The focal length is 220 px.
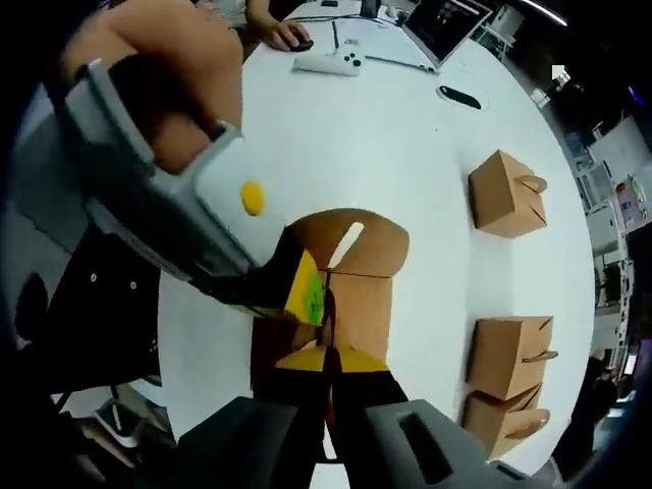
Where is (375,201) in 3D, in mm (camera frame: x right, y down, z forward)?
(55, -55, 258)

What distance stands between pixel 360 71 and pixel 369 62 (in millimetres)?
86

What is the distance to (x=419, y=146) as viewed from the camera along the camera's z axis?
0.947 feet

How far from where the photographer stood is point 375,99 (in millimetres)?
307

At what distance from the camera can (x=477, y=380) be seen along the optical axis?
0.630ft

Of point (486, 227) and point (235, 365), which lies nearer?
point (235, 365)

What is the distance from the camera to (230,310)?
21.3cm

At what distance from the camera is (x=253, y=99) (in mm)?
286

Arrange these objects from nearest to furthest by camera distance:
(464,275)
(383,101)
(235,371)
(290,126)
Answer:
(235,371) < (464,275) < (290,126) < (383,101)

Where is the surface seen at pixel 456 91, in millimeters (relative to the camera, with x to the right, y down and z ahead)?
(291, -357, 334)

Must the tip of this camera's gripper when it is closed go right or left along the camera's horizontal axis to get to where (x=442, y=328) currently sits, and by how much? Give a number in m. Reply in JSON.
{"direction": "right", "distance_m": 0.128}

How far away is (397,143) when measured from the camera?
0.285 meters

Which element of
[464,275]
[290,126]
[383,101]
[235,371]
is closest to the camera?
[235,371]

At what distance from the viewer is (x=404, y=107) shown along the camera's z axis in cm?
31.0

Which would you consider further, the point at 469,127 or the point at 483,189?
the point at 469,127

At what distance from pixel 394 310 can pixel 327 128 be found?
0.259 metres

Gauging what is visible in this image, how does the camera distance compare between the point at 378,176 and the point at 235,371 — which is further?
the point at 378,176

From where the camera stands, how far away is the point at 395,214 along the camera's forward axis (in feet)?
0.841

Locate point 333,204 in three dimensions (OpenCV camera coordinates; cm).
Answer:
(0.4, -5.0, 25.2)

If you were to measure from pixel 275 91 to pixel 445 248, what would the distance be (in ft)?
1.211

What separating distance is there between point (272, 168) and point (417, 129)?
0.786 feet

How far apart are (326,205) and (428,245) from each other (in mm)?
136

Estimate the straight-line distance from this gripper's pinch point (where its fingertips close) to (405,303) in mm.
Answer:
130

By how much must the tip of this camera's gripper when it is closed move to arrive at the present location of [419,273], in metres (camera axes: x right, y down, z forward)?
(0.095, -0.022, 0.114)

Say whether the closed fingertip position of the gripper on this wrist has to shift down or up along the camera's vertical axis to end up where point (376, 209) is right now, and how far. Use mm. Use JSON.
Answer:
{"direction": "up", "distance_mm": 100}

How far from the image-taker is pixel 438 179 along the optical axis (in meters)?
0.277

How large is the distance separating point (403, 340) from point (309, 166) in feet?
0.795
